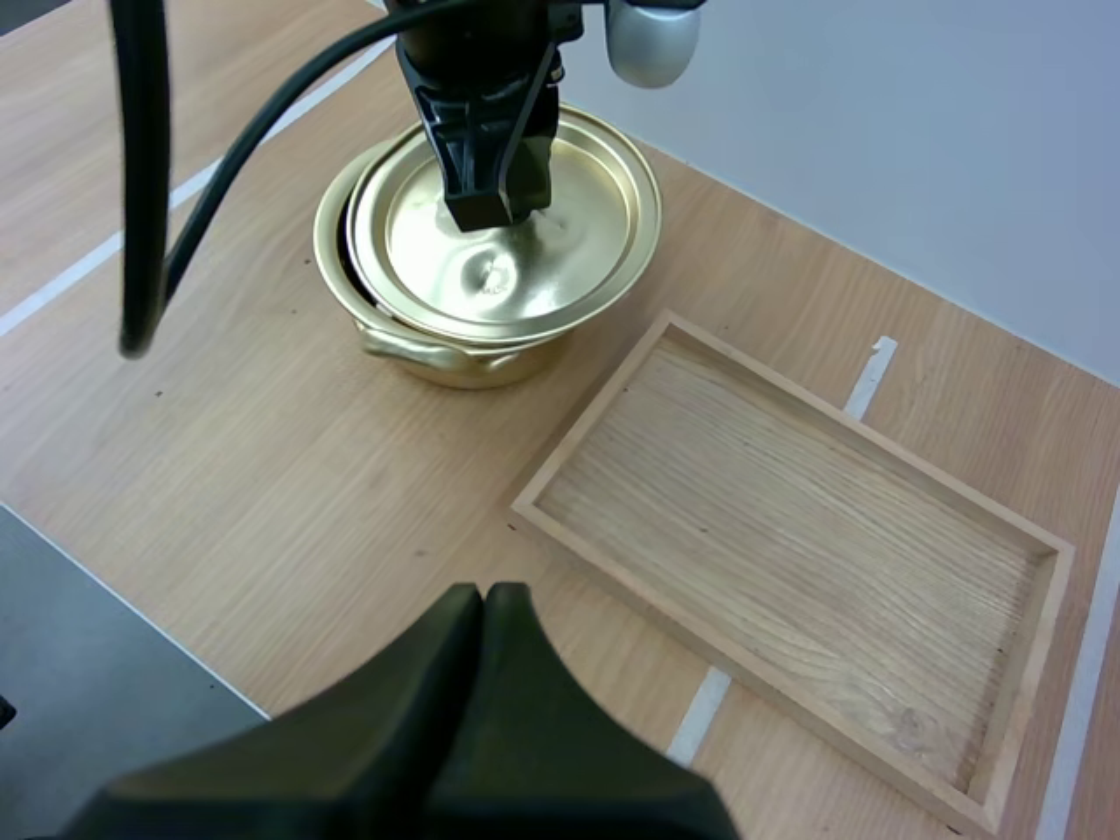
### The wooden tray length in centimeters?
Probably 25.9 centimeters.

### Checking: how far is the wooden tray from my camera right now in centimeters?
I'd estimate 35.7 centimeters.

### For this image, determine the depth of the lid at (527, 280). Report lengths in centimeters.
That's 35.0 centimeters.

